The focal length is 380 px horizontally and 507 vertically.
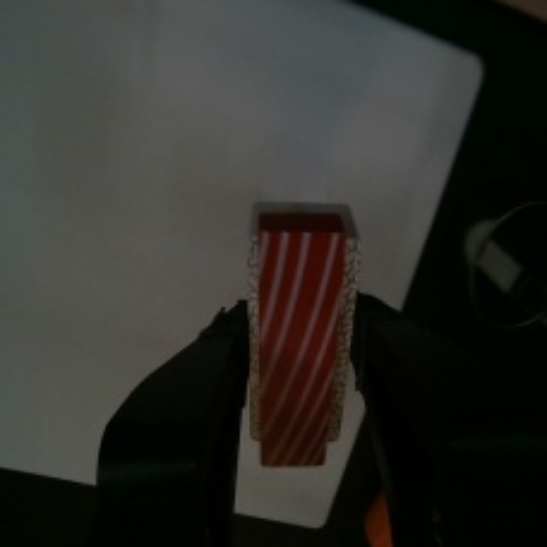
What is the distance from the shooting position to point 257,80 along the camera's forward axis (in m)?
0.188

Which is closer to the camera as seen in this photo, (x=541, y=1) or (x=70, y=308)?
(x=541, y=1)

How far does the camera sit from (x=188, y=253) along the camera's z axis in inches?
8.54

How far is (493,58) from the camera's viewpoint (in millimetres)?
185

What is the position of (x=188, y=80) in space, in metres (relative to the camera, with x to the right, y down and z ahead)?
(-0.042, -0.072, 0.187)

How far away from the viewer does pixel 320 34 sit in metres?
0.181

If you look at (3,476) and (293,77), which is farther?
(3,476)

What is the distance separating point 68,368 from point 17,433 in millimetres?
59

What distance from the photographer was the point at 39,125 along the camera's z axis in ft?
0.637

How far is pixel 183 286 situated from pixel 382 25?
150mm

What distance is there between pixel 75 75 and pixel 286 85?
0.105 metres

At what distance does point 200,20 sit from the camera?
17.9cm

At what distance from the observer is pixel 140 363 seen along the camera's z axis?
24.1 cm

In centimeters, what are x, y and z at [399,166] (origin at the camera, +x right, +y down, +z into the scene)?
(6.8, -4.3, 20.2)

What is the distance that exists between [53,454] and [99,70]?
200 mm

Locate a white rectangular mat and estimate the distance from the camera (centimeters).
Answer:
(116,181), 20.3 centimeters

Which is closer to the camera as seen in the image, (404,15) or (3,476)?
(404,15)

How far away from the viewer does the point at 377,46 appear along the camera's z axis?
0.183 m
